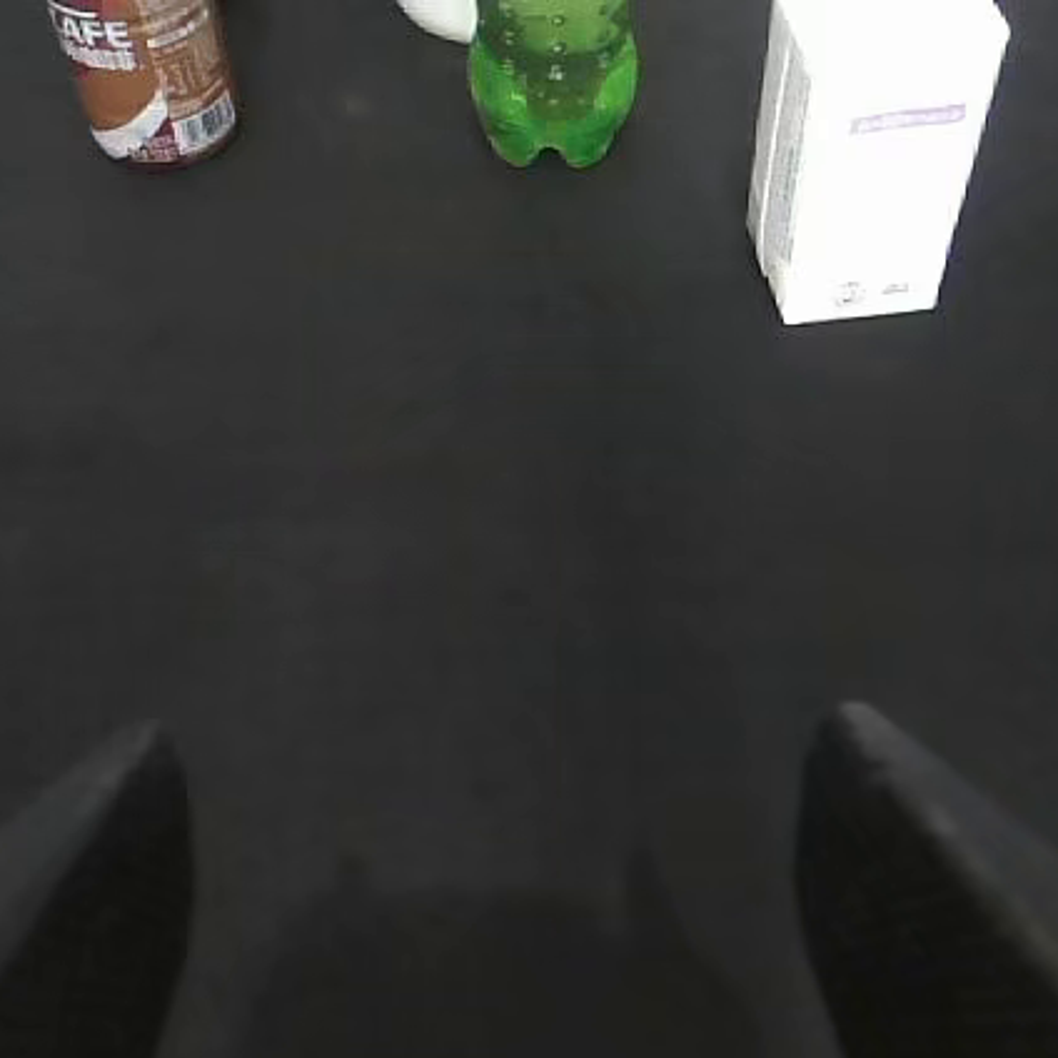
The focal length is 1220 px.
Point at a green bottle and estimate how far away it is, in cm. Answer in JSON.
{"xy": [555, 76], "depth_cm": 39.6}
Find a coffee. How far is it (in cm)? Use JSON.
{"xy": [145, 76], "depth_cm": 41.1}
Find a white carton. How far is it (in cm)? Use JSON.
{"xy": [879, 150], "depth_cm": 32.8}
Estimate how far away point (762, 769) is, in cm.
29.1
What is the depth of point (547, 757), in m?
0.30
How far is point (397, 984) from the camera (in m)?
0.27
